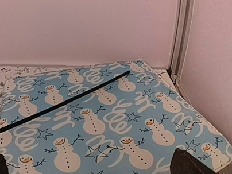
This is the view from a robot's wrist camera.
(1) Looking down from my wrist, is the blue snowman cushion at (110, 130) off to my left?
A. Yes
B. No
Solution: B
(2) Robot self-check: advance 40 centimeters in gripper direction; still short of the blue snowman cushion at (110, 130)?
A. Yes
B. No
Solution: B
